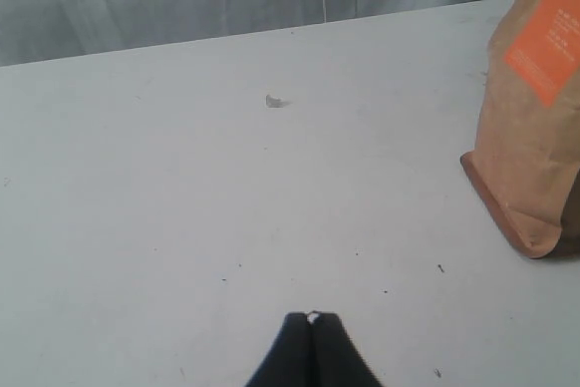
To bring the tool in line with the pouch near (551, 130), nudge it right.
In this image, the depth of the pouch near (551, 130) is roughly twenty-seven centimetres.
To bring the jaws onto the pouch near (551, 130) vertically in the wrist view, the gripper should travel two centimetres up.
